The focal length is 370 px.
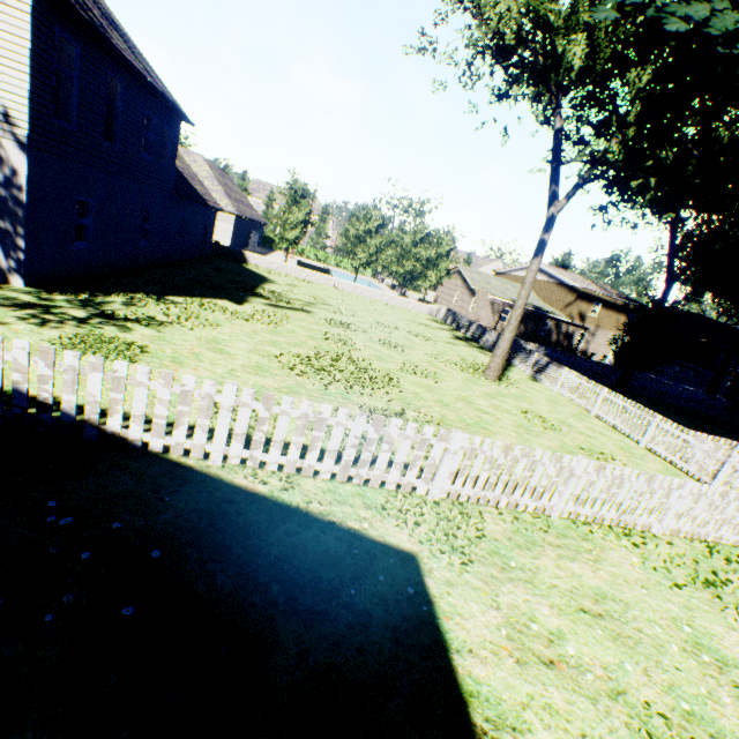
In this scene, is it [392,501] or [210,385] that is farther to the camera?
[392,501]

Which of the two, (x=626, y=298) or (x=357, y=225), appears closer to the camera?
(x=357, y=225)

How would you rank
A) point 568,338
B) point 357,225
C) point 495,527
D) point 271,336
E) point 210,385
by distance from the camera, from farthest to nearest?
point 568,338 → point 357,225 → point 271,336 → point 495,527 → point 210,385

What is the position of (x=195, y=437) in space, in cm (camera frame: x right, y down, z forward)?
(-247, 96, 524)

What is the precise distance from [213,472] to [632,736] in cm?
543

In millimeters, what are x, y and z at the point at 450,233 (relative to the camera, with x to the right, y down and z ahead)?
(7415, -12358, 33656)

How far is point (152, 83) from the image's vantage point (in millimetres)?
13148

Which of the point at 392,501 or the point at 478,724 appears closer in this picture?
the point at 478,724

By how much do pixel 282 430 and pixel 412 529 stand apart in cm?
238

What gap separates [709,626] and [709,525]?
10.1 feet

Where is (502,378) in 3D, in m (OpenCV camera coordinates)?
(6.31, 0.41, 17.48)

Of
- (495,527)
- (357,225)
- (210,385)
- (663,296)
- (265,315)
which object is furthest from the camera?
(357,225)

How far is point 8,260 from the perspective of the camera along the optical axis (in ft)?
31.8

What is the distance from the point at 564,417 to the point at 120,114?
1892cm

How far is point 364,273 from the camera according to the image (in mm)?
63781

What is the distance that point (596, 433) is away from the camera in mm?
13203

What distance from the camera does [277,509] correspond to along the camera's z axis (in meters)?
4.95

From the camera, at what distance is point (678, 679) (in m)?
4.29

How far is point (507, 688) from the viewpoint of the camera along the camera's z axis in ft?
11.8

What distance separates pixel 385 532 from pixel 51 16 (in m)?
13.6

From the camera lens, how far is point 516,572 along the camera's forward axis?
17.0 ft

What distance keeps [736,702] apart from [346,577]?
4.67 metres

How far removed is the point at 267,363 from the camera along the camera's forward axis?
33.0 ft
